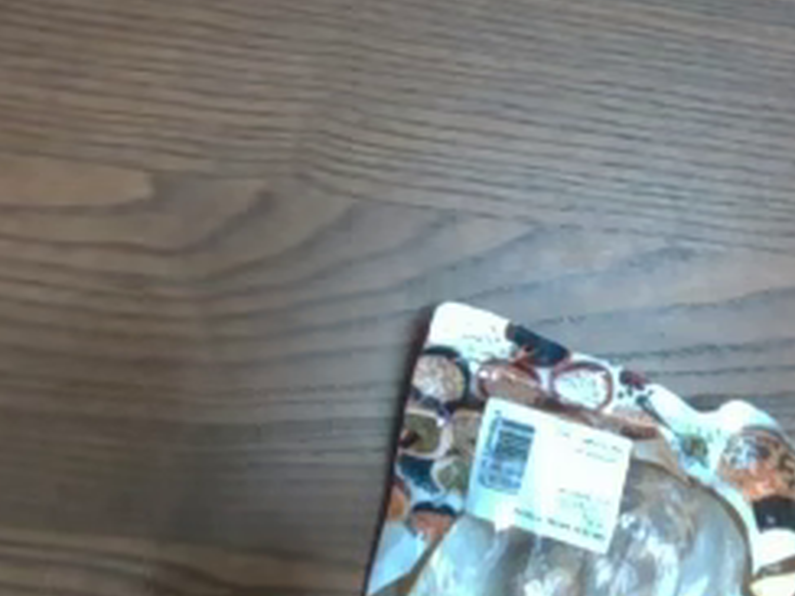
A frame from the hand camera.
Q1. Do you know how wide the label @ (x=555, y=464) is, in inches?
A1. Approximately 1.9 inches

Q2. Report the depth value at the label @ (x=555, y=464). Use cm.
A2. Approximately 34.0 centimeters

